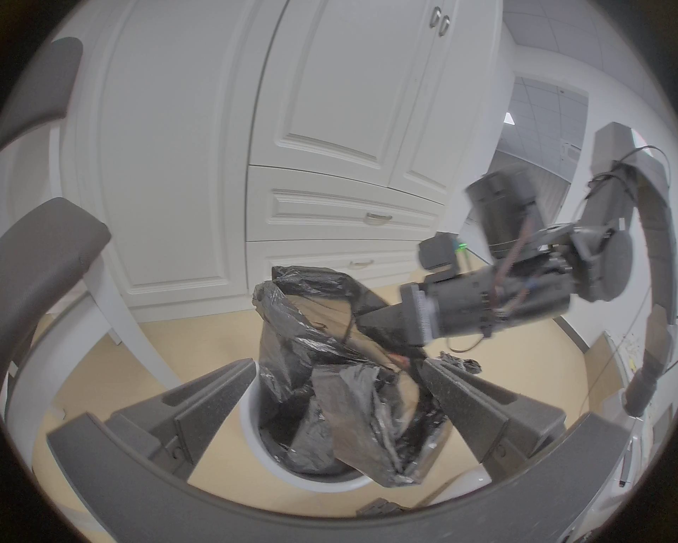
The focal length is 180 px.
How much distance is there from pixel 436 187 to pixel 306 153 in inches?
21.03

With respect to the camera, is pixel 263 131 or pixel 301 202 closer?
pixel 263 131

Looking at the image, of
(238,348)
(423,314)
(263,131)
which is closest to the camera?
(423,314)

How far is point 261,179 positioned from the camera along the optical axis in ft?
1.172

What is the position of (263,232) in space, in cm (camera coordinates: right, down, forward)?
(-18.8, -10.0, 43.8)

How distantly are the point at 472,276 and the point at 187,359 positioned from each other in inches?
24.45

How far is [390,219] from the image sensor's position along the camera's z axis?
23.68 inches

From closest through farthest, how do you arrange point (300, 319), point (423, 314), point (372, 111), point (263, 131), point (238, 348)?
point (423, 314) → point (300, 319) → point (263, 131) → point (372, 111) → point (238, 348)

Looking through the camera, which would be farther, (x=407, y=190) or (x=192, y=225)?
(x=407, y=190)

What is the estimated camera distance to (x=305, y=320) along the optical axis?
19.3 centimetres

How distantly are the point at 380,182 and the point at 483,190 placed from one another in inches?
17.69

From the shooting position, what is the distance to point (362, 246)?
0.637 meters

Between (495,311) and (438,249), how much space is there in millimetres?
77

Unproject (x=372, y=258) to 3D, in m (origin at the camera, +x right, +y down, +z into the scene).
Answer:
(0.134, -0.052, 0.703)

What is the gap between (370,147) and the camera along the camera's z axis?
1.389 ft

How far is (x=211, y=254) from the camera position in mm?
400

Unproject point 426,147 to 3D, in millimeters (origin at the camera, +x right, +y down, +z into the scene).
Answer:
(291, -409, 492)

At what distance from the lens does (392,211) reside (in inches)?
23.50

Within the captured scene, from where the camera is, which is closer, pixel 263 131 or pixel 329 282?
pixel 329 282

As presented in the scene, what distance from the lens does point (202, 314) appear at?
489 mm

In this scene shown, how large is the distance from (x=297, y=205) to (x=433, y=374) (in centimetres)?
44.5

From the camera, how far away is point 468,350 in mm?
639
